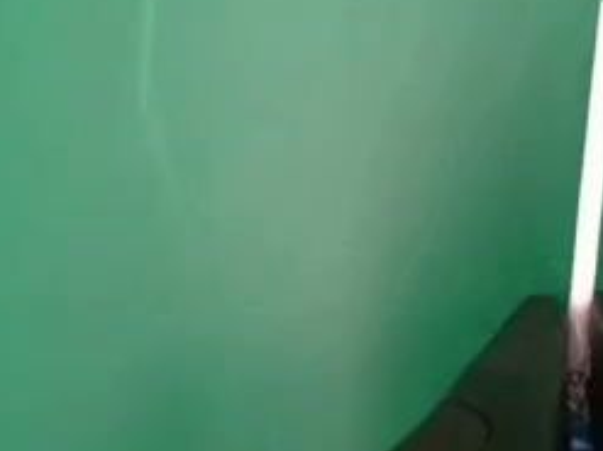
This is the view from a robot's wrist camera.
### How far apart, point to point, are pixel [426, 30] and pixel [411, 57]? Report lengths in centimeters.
0.5 cm.

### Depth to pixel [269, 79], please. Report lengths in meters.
0.118 m.

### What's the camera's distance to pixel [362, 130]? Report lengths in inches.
4.5 in.

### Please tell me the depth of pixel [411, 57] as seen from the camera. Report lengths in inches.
4.5 in.

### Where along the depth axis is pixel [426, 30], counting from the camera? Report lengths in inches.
4.5 in.

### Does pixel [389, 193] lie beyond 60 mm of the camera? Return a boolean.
True

